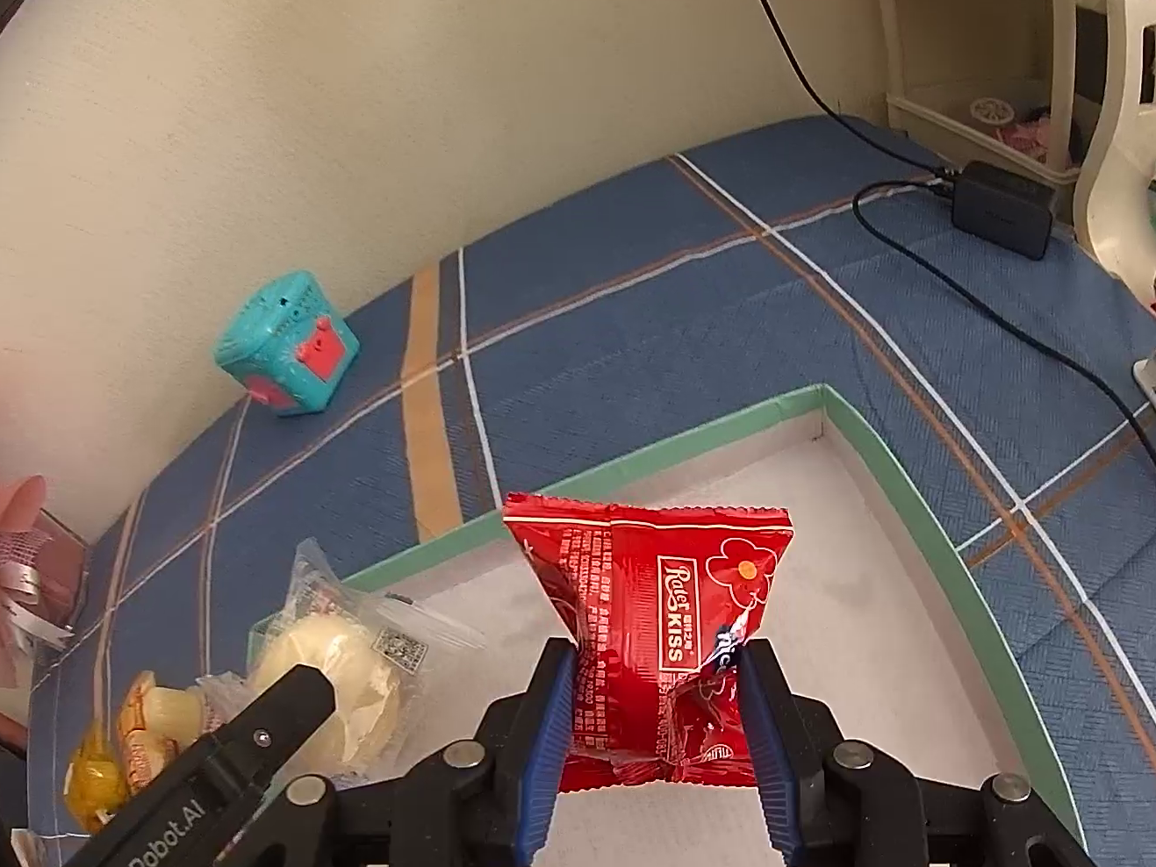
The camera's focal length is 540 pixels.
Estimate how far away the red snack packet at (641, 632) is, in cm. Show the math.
True size ≈ 6.5 cm
Edge pixels: (633, 786), (649, 507)
Size in pixels = √((649 - 633)² + (786 - 507)²) = 279 px
Depth = focal length · true size / size in pixels = 540 · 6.5 / 279 = 12.6 cm
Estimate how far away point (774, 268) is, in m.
0.279
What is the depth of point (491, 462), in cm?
25.6
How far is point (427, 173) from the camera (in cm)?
35.6
